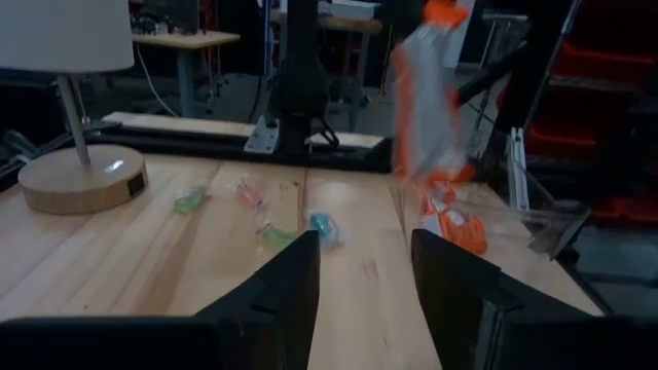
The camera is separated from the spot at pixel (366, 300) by 0.337 metres.
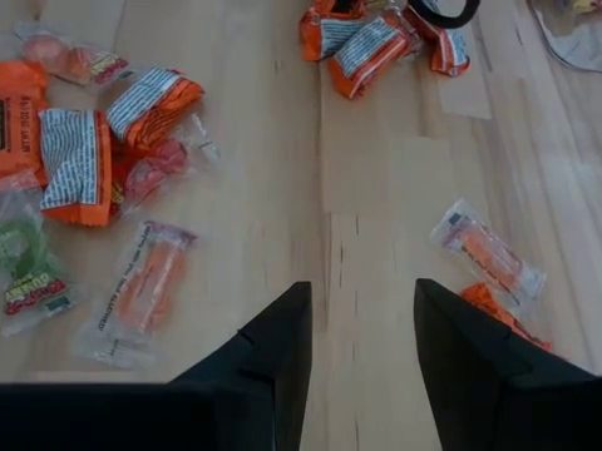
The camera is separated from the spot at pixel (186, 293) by 0.209 metres.
